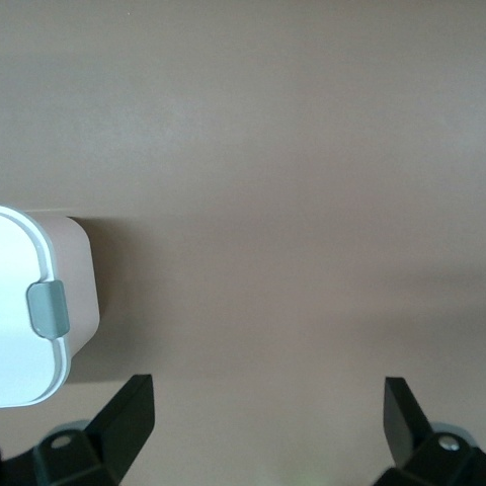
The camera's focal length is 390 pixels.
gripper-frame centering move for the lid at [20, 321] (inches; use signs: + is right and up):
(-11.8, -2.3)
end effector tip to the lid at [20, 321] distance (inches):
16.1
